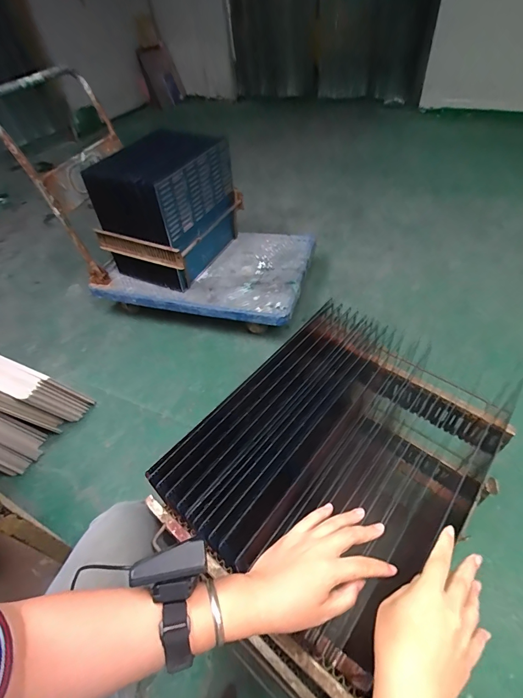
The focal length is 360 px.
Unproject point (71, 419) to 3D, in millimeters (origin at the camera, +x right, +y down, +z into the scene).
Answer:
(-640, 236, 1223)

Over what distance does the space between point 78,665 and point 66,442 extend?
1.01 meters

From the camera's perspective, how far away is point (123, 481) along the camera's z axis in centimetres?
111.2

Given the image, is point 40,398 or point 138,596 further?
point 40,398

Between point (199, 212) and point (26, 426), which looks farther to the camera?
point (199, 212)

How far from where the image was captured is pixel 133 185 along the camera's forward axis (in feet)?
3.90

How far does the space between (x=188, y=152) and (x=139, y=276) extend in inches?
20.01

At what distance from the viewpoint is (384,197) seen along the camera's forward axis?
2.08 m

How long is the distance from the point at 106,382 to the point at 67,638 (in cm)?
121.9

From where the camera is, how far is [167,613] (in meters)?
0.32

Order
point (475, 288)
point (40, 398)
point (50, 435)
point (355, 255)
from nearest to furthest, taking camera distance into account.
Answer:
point (40, 398)
point (50, 435)
point (475, 288)
point (355, 255)

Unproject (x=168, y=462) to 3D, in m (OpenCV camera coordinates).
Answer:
(-0.126, 0.153, 0.490)

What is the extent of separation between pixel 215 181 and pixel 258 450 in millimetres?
1241

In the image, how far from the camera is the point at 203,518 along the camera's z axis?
44.1 cm

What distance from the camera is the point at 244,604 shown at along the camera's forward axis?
1.131 feet

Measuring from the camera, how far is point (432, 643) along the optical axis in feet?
0.97

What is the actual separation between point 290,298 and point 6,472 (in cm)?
107.1

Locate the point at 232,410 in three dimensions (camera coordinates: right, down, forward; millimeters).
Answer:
(-44, 92, 537)

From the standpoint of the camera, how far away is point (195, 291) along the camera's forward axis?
4.711 ft

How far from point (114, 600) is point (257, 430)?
0.26m

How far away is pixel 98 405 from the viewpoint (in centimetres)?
126.5

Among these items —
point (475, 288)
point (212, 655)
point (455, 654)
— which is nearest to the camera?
point (455, 654)

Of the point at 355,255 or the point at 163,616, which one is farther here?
the point at 355,255
